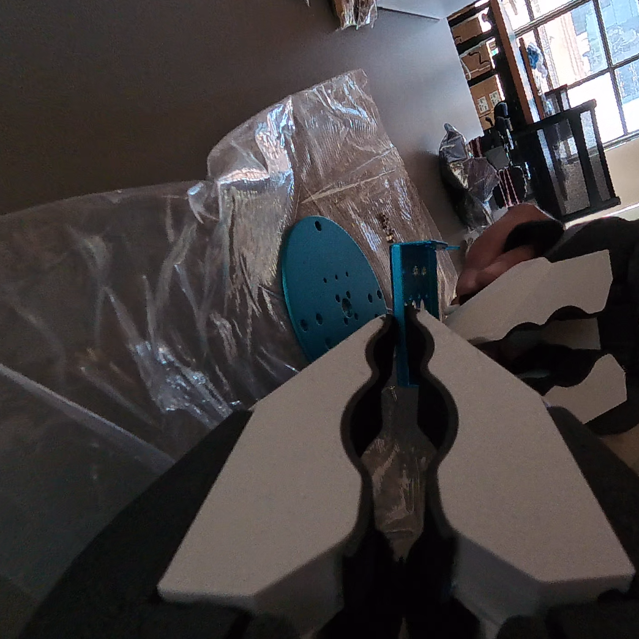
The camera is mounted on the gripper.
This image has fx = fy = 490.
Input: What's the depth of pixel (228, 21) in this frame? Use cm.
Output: roughly 20.3 cm
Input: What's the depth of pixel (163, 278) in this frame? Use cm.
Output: roughly 12.0 cm
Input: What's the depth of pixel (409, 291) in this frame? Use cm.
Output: roughly 14.6 cm
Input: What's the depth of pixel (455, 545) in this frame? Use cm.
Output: roughly 6.6 cm
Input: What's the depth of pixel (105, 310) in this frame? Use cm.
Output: roughly 10.5 cm
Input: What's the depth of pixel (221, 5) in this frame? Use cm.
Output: roughly 20.3 cm
